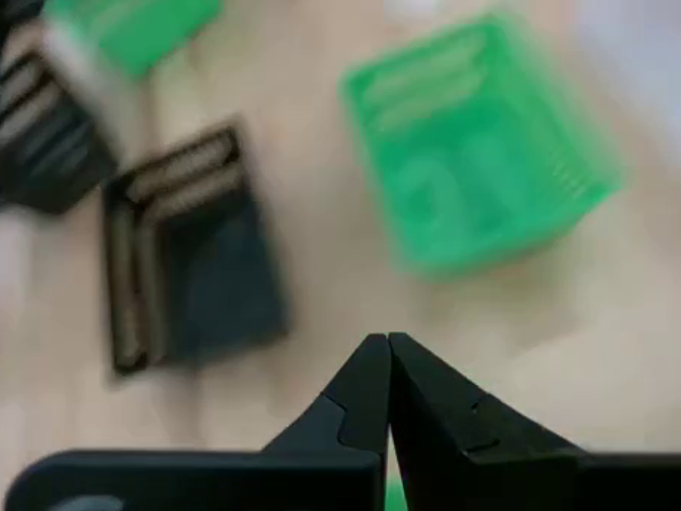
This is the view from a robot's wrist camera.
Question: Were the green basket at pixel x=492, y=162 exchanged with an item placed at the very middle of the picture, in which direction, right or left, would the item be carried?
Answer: right

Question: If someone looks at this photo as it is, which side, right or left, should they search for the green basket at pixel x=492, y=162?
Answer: right

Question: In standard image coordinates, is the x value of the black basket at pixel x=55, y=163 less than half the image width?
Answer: yes

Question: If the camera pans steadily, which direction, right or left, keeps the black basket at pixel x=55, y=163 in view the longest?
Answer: left

